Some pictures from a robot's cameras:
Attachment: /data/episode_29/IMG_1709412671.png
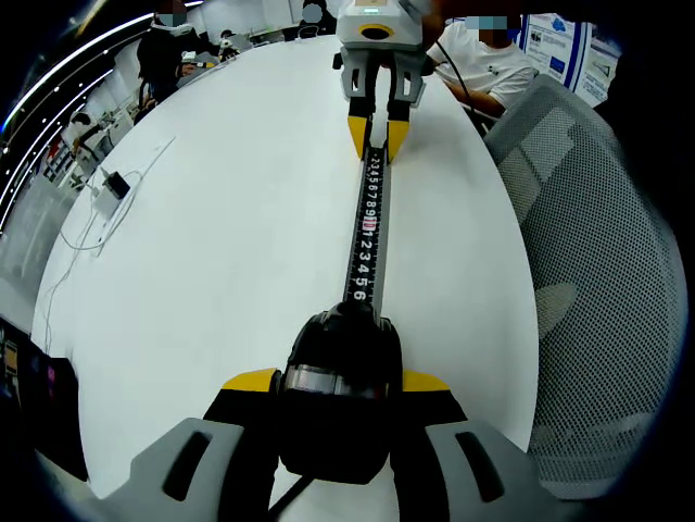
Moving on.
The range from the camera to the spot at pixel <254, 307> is 17.0 centimeters.
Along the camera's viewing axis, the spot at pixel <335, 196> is 21.6 centimeters out.
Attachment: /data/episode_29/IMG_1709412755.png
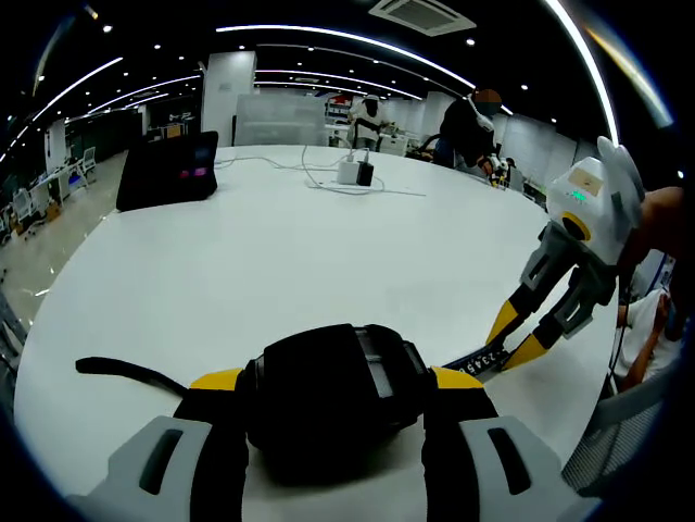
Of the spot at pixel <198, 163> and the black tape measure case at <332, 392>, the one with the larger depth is the spot at pixel <198, 163>.
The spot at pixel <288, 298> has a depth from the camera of 21.0 centimeters.
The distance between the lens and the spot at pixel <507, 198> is 93.8 centimeters.
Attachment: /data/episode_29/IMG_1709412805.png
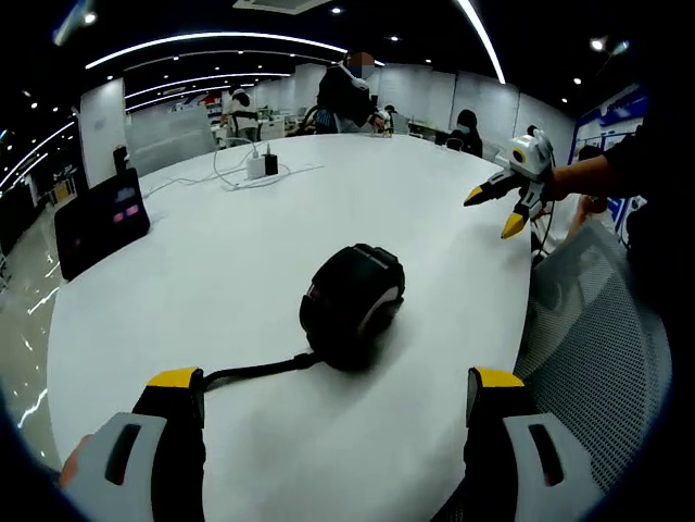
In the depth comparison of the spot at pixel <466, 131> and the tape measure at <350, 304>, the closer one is the tape measure at <350, 304>.
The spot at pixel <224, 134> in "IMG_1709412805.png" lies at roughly 253.7 centimeters from the camera.
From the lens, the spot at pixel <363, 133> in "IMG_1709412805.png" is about 146.4 centimeters away.
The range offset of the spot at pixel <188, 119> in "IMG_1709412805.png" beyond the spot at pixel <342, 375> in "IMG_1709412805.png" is 60.0 centimeters.
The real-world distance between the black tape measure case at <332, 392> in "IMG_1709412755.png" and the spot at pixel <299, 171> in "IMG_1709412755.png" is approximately 58.5 centimeters.
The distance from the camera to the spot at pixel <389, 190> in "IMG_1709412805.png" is 51.2 centimeters.
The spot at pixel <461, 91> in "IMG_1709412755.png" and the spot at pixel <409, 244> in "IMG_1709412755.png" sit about 654.6 centimeters from each other.
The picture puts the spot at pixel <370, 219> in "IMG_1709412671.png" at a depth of 19.6 centimeters.
